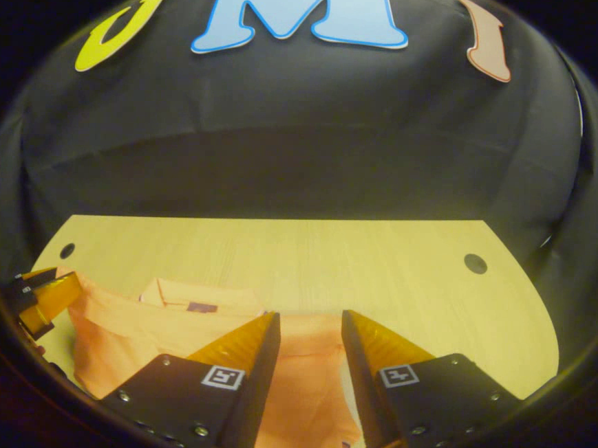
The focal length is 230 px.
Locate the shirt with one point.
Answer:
[131, 330]

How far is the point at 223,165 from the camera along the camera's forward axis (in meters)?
0.360

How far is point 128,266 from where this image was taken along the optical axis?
0.919ft

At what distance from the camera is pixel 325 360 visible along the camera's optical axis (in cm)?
18.8

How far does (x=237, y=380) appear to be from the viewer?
0.060 meters

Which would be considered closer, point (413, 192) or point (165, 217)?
point (413, 192)

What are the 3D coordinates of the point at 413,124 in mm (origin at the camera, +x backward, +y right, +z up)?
(-303, 194, 194)

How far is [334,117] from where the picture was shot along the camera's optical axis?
1.006 feet

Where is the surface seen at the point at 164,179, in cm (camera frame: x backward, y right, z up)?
(-37.2, -27.1, 9.9)

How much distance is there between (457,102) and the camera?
0.850ft

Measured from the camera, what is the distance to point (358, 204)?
1.331ft

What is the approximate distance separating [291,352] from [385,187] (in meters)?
0.344

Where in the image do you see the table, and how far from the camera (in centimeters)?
(365,258), 32.8 centimeters

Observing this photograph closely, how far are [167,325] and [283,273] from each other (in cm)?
18.0

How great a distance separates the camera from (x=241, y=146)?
0.339 meters

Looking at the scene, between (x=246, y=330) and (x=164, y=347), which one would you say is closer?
(x=246, y=330)

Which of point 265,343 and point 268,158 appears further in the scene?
point 268,158

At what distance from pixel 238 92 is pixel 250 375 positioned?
381mm

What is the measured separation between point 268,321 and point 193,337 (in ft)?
0.484
